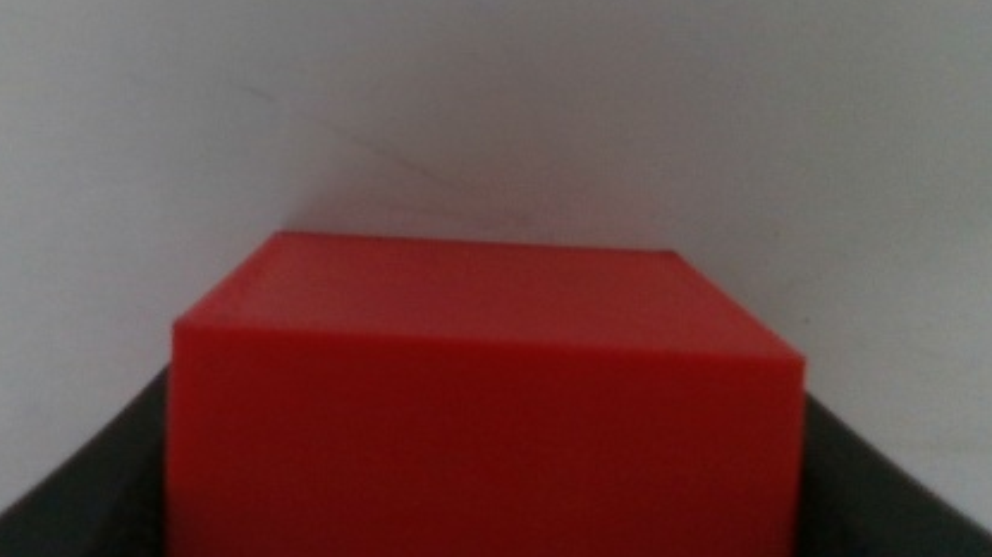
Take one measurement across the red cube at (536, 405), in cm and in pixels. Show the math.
Real span ≈ 5.3 cm
Edges: (168, 405), (804, 405)
Span in the image = 804 − 168 = 636 px
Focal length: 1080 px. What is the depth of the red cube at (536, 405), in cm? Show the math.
Distance = focal length × real span / span in the image = 1080 × 5.3 / 636 = 9.0 cm
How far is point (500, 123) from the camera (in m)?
0.137
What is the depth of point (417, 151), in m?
0.138
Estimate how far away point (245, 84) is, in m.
0.138
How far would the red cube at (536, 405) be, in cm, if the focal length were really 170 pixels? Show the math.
Distance = focal length × real span / span in the image = 170 × 5.3 / 636 = 1.4 cm
